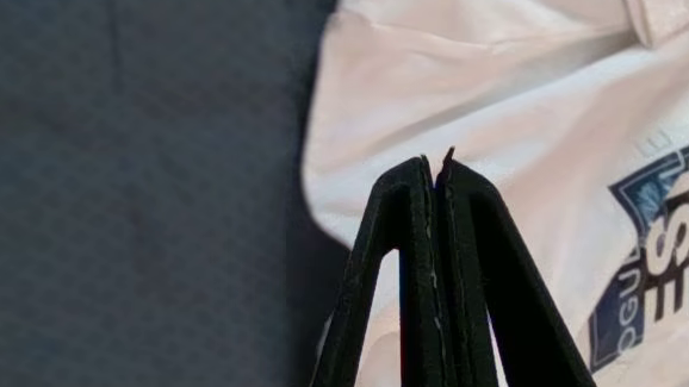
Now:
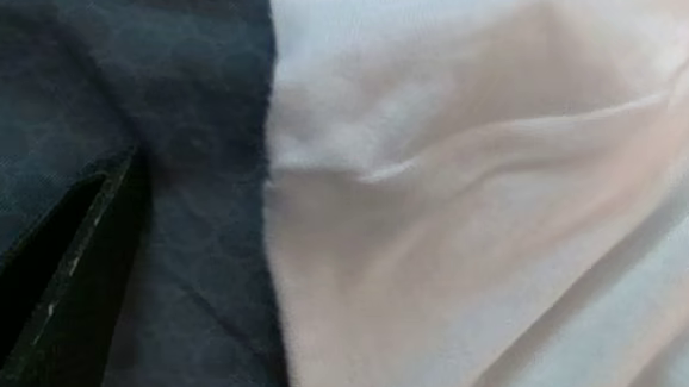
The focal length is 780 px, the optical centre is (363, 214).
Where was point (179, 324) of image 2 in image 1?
[277, 58]
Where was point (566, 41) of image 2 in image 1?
[458, 9]
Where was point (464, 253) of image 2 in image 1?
[390, 82]
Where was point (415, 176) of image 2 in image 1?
[385, 36]
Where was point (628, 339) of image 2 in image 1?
[445, 150]
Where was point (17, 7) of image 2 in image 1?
out of view
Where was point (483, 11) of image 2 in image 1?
out of view
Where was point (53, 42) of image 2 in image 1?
out of view
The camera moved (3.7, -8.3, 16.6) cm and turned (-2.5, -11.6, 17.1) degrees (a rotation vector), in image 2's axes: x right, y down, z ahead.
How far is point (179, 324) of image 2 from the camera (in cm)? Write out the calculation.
Same point in image 1: (277, 58)
Lens distortion: small
Without the rotation = (277, 58) rotated by (2.5, 11.6, -17.1) degrees = (386, 33)
Shift in y = 33 − 324 = -291 px
Pixels from centre = 33 − 214 = -181 px
Depth = (focal length × move down − pixels from centre × move ahead) ÷ shift = (780 × (-8.3) − (-181) × 16.6) ÷ (-291) = (-6474 − (-3004.6)) ÷ (-291) = -3469.4 ÷ (-291) = 11.9 cm
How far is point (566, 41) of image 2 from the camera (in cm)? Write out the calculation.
Same point in image 1: (458, 9)
Lens distortion: small
Without the rotation = (458, 9) rotated by (2.5, 11.6, -17.1) degrees = (550, -80)
Shift in y = -80 − 41 = -121 px
Pixels from centre = -80 − 214 = -294 px
Depth = (focal length × move down − pixels from centre × move ahead) ÷ shift = (780 × (-8.3) − (-294) × 16.6) ÷ (-121) = (-6474 − (-4880.4)) ÷ (-121) = -1593.6 ÷ (-121) = 13.2 cm
